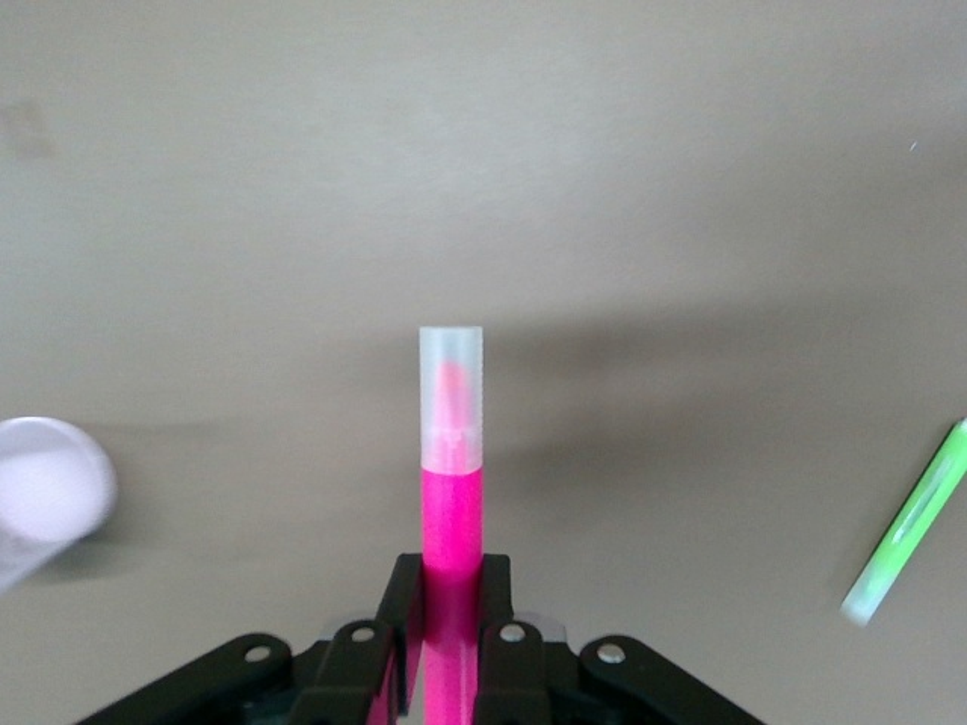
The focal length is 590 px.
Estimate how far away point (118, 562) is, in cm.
36.9
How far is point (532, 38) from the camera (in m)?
0.290
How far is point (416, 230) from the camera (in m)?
0.314
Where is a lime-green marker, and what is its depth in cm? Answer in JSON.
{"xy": [945, 472], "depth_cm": 32.3}
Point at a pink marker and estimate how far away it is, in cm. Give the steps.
Position in the image: (451, 351)
Endpoints: (423, 526), (481, 526)
Size in pixels = 481 − 423 = 58 px
Actual size ≈ 1.5 cm
Distance = focal length × actual size / size in pixels = 590 × 1.5 / 58 = 15.3 cm
